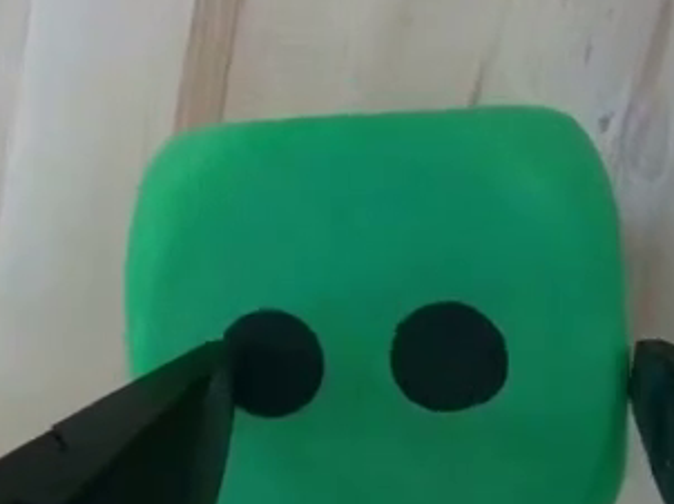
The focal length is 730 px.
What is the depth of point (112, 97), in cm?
18.9
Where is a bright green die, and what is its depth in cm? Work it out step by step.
Position in the image: (378, 357)
Edge pixels: (130, 369), (625, 342)
Size in the image = sqrt((625 - 130)**2 + (369 - 342)**2) = 496 px
Real size ~ 7.7 cm
Depth = focal length * real size / size in the image = 730 * 7.7 / 496 = 11.3 cm
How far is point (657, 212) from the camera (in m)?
0.180
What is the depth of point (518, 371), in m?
0.107
